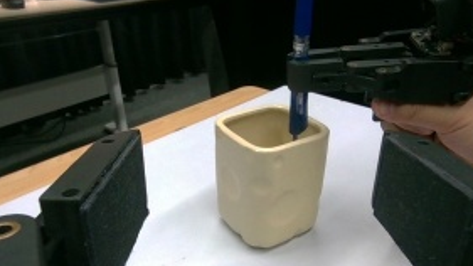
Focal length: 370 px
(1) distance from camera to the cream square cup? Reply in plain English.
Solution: The cream square cup sits about 28.7 centimetres away.
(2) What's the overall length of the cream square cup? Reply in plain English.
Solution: I'd put the cream square cup at 13.3 centimetres.
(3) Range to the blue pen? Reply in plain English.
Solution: The depth is 27.3 centimetres.
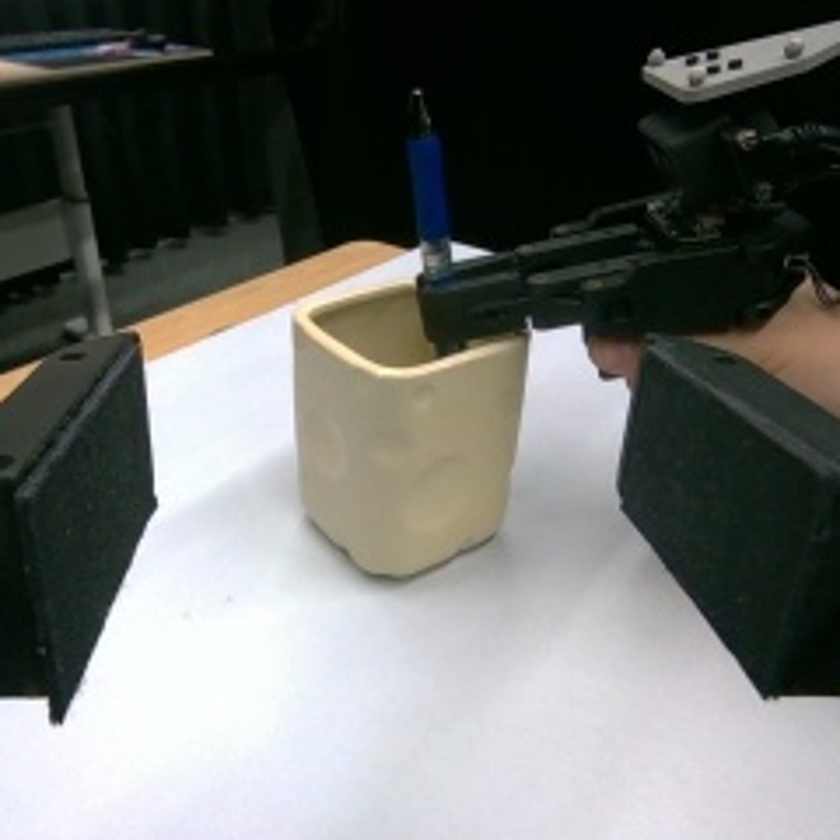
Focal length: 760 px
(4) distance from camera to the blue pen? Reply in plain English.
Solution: The blue pen sits about 28.0 centimetres away.
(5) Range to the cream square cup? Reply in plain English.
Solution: The depth is 28.7 centimetres.
